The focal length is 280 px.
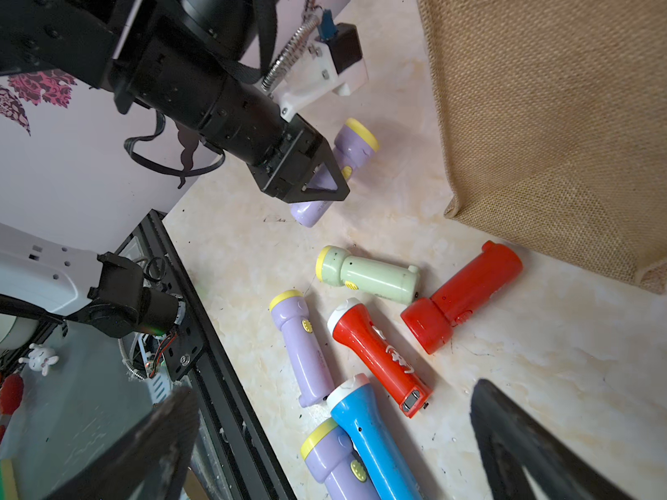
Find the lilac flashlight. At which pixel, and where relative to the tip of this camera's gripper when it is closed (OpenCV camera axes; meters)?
[353, 145], offset (0.020, -0.151, 0.195)

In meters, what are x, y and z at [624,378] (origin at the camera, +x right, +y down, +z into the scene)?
(0.233, 0.096, 0.228)

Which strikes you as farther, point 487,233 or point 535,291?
point 487,233

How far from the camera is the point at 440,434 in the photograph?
0.267 metres

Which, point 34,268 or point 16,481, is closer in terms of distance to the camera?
point 34,268

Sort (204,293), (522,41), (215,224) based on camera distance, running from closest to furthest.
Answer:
(522,41), (204,293), (215,224)

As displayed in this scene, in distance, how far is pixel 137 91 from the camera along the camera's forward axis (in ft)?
0.613

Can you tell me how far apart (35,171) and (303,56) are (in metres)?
0.613

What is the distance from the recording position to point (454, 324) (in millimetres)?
273

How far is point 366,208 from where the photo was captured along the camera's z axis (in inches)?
15.77

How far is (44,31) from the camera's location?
0.493 feet

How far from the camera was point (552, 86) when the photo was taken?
0.561 ft

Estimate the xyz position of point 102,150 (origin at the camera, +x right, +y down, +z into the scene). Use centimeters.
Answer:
(-46.6, -18.7, 55.9)

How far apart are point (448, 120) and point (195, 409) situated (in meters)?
0.237

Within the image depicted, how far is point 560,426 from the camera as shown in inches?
9.23

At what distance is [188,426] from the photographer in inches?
3.66

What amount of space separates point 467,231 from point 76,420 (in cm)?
68.4

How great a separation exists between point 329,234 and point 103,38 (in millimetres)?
299
